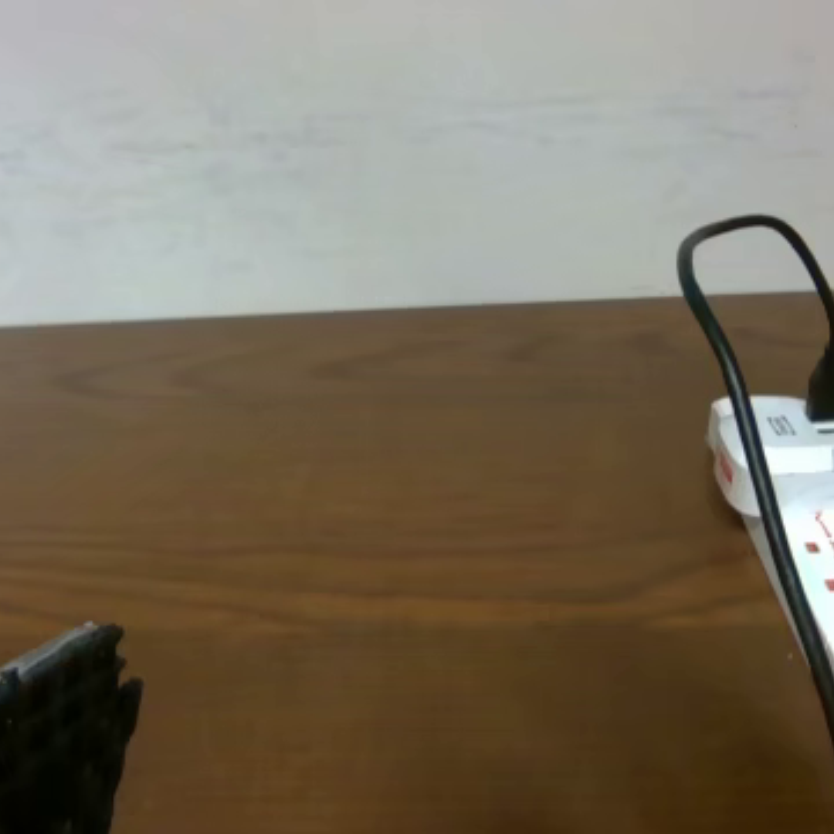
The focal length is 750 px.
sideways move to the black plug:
6.1 inches to the right
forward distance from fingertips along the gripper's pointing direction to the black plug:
9.2 inches
